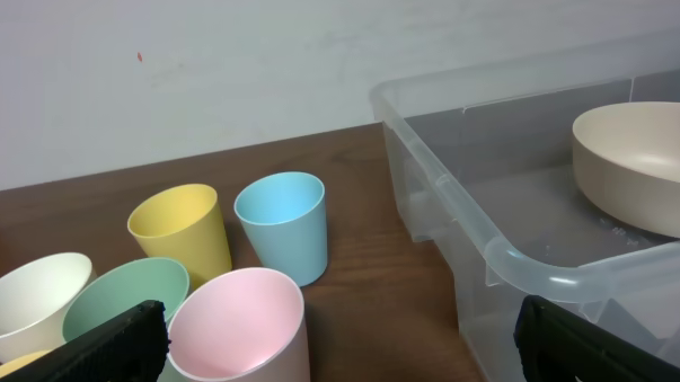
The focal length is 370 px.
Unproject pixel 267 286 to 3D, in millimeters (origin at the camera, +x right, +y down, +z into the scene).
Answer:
(-46, 61, 233)

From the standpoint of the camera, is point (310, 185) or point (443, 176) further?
point (310, 185)

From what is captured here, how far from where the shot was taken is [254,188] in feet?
1.076

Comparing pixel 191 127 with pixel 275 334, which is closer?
pixel 275 334

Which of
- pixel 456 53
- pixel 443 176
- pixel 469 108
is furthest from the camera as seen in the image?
pixel 456 53

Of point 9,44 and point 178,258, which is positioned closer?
point 178,258

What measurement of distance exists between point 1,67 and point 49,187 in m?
0.190

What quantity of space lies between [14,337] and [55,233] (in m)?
0.305

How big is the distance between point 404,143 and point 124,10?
46.5 cm

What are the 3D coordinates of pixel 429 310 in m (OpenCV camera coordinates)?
(0.071, 0.096, 0.295)

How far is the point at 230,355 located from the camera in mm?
241

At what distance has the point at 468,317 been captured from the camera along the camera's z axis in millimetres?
244

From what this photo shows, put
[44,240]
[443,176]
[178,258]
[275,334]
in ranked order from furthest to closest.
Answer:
1. [44,240]
2. [178,258]
3. [275,334]
4. [443,176]

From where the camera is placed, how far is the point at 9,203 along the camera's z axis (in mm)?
560

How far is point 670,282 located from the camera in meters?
0.143

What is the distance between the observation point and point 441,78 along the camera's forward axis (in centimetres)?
35.5

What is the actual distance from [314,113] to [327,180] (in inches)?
6.19

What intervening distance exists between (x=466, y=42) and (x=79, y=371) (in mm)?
608

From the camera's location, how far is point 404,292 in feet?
1.030

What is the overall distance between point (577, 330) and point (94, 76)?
642 millimetres

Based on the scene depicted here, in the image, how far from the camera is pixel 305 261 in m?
0.316

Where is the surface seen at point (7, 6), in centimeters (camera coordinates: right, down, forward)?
(-43.9, -24.4, 47.0)

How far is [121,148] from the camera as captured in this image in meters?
0.590
